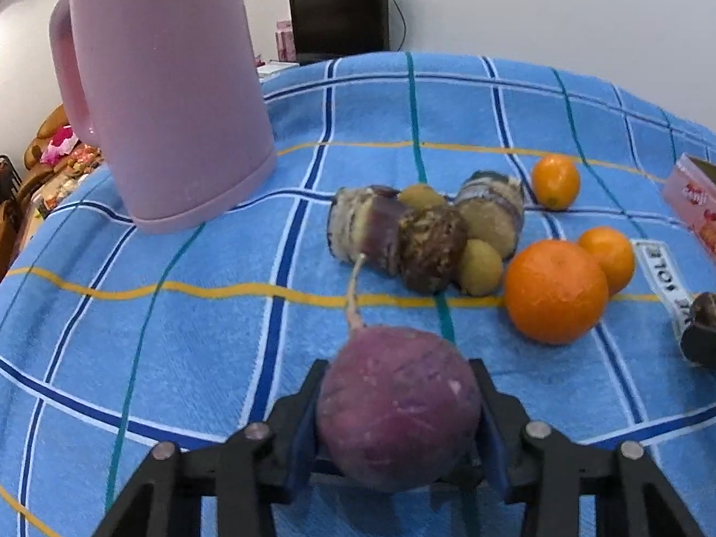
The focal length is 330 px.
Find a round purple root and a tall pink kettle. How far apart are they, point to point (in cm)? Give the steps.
Round purple root: pixel (399, 409), depth ≈ 7.1 cm
Tall pink kettle: pixel (165, 74), depth ≈ 12.3 cm
Difference across the image ≈ 20.0 cm
Depth difference = 12.3 − 7.1 = 5.2 cm
Total distance = √(difference across the image² + depth difference²) = √(20.0² + 5.2²) = 20.7 cm
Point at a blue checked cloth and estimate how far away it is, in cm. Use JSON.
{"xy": [192, 347], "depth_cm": 12.9}
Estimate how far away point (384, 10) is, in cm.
116.3
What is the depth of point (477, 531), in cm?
8.6
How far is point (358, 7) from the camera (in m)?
1.20
